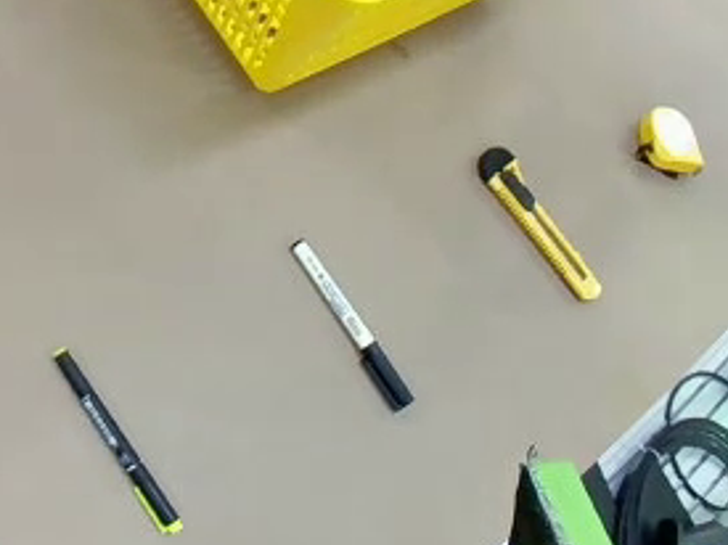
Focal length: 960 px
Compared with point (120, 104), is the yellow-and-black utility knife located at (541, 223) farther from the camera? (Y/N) Y
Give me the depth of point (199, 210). Roughly 651 mm
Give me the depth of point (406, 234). Roughly 717 mm
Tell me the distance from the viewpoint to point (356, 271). Roughly 688 mm
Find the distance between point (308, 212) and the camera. Roughly 688 mm
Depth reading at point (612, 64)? Roughly 884 mm
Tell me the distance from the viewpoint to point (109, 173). Roughly 633 mm
